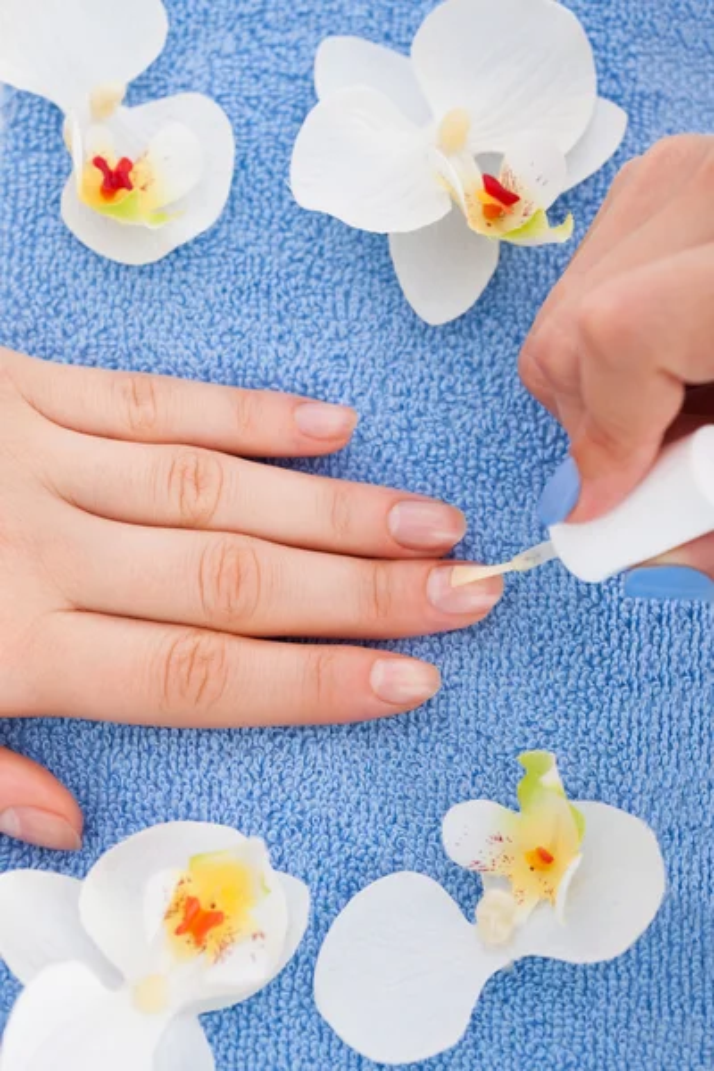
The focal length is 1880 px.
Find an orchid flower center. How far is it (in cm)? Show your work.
Pixel: (213, 907)
Opposite edges: (181, 961), (240, 861)
Span in pixels = √((240 − 181)² + (961 − 861)²) = 116 px
Real span ≈ 2.1 cm
Distance from the camera = focal length × real span / span in pixels = 1880 × 2.1 / 116 = 34.0 cm
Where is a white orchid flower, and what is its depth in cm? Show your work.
Pixel: (518, 913)
Opposite edges: (325, 1016), (639, 820)
Span in pixels = √((639 − 325)² + (1016 − 820)²) = 370 px
Real span ≈ 6.7 cm
Distance from the camera = focal length × real span / span in pixels = 1880 × 6.7 / 370 = 34.0 cm
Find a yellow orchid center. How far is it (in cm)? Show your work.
Pixel: (534, 838)
Opposite edges: (522, 914), (550, 755)
Span in pixels = √((550 − 522)² + (914 − 755)²) = 161 px
Real span ≈ 2.9 cm
Distance from the camera = focal length × real span / span in pixels = 1880 × 2.9 / 161 = 33.9 cm
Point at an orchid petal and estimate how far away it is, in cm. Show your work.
Pixel: (402, 971)
Opposite edges: (379, 1062), (425, 877)
Span in pixels = √((425 − 379)² + (1062 − 877)²) = 191 px
Real span ≈ 3.5 cm
Distance from the camera = focal length × real span / span in pixels = 1880 × 3.5 / 191 = 34.5 cm
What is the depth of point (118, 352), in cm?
37.8
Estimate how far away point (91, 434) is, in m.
0.375
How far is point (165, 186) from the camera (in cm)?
37.4
